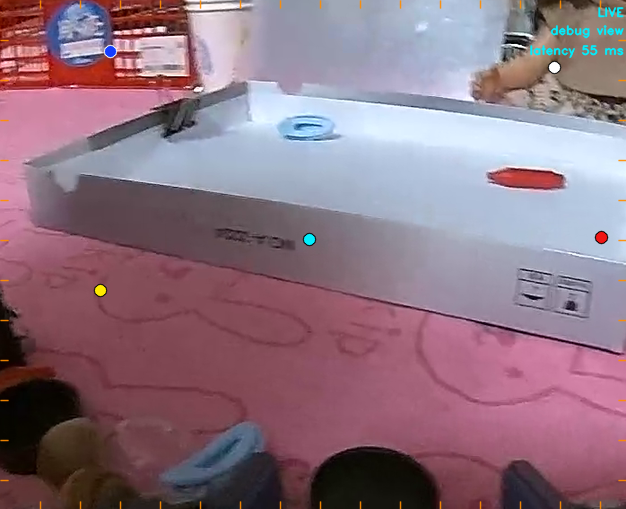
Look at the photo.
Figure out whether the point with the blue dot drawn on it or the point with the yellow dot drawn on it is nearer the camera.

The point with the yellow dot drawn on it

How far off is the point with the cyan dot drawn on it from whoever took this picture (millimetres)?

260 millimeters

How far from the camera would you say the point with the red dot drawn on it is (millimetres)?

308 millimeters

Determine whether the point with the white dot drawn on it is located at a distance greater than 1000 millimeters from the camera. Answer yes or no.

No

